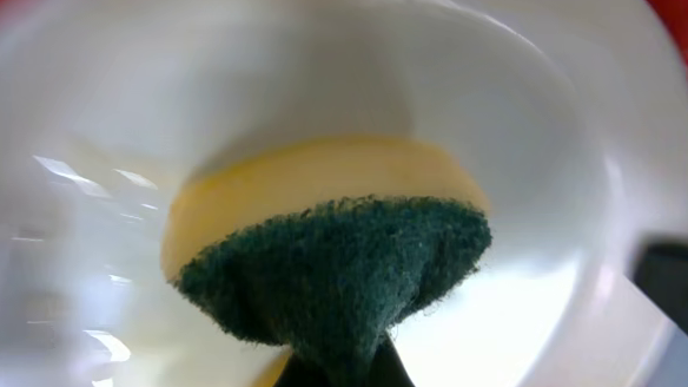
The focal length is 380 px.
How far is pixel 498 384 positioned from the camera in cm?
12.1

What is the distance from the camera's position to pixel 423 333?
0.107 meters

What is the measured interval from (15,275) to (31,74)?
39mm

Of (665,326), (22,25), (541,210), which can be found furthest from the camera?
(665,326)

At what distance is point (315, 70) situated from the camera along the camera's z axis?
7.5 centimetres

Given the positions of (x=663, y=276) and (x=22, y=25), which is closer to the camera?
(x=22, y=25)

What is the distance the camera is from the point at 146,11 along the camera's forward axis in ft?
0.210

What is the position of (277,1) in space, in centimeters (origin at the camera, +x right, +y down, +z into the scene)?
(-1.2, -3.6, 7.1)

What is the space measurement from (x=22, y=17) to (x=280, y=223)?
0.054 meters

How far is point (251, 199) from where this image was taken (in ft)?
0.249

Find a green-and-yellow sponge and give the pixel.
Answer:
[336,267]

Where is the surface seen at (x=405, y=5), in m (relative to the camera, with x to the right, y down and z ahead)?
(0.012, -0.038, 0.076)

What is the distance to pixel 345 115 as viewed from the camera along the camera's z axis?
0.266ft

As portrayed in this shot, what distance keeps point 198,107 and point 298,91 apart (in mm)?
19

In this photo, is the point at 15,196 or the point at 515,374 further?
the point at 515,374

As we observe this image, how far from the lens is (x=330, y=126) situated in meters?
0.081

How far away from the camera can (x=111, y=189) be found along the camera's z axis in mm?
74

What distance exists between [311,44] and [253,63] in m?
0.012
